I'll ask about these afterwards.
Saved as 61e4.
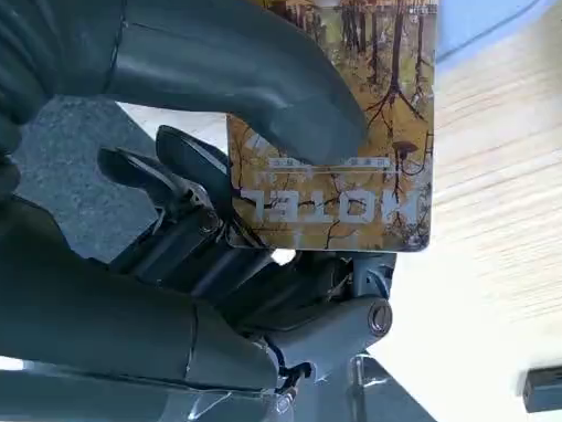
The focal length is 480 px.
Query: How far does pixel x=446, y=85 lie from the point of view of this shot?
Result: 18.5 centimetres.
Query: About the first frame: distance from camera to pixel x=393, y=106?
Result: 12.0 centimetres.
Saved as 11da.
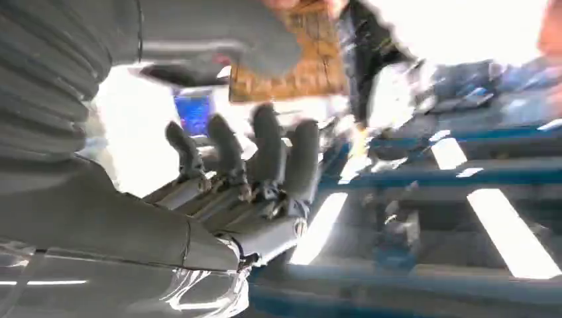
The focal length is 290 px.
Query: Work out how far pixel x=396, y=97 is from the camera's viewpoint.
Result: 159.9 centimetres.
